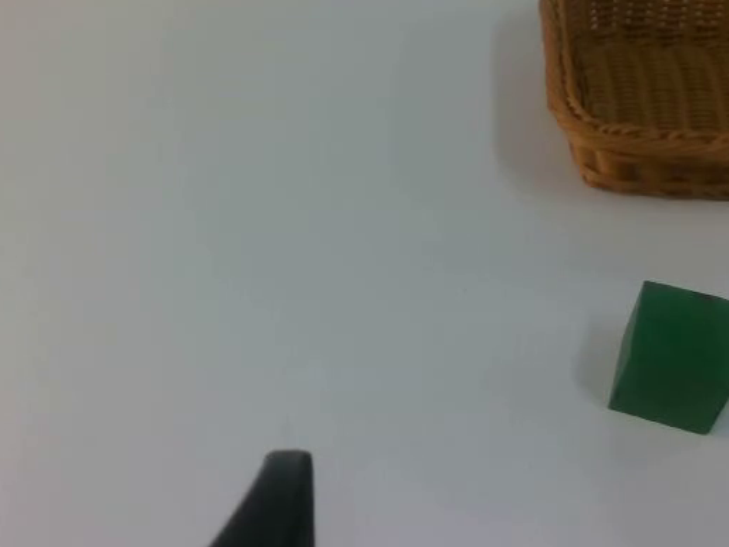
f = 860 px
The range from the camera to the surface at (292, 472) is 10.6 centimetres.
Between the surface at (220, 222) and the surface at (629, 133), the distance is 24.6 centimetres.
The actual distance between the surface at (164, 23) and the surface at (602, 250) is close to 38.2 centimetres.
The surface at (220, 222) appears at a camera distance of 53.8 centimetres.
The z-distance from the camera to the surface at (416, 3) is 68.2 centimetres.
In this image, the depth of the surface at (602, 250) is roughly 51.7 centimetres.
